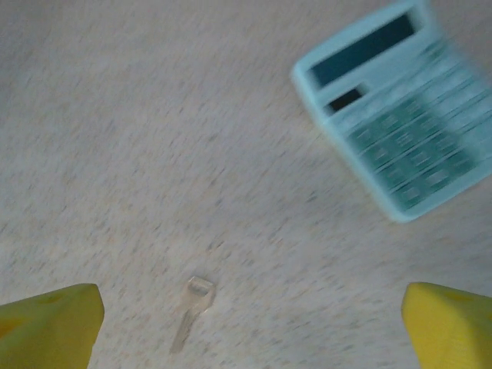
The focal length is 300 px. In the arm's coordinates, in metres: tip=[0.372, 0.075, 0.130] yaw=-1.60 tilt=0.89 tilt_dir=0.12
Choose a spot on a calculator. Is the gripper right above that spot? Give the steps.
Calculator: at (397, 141)
Going straight down, the gripper lands at: (282, 311)
Offset right in the image ~ 0.088 m
Offset up in the image ~ 0.111 m
Image right, in the arm's axes = (cos(yaw), sin(yaw)) = (cos(-1.60), sin(-1.60)) = (-0.029, -1.000)
Image up, in the arm's axes = (-sin(yaw), cos(yaw)) = (1.000, -0.029)
Move = offset right * image right + offset up * image up = 0.088 * (-0.029, -1.000) + 0.111 * (1.000, -0.029) = (0.108, -0.091) m
Goal = tip + move = (0.372, 0.075) + (0.108, -0.091) = (0.480, -0.016) m
Length of the move = sqrt(0.108**2 + (-0.091)**2) = 0.141 m
Lined up (within 0.02 m)? 0.141 >= 0.02, so no
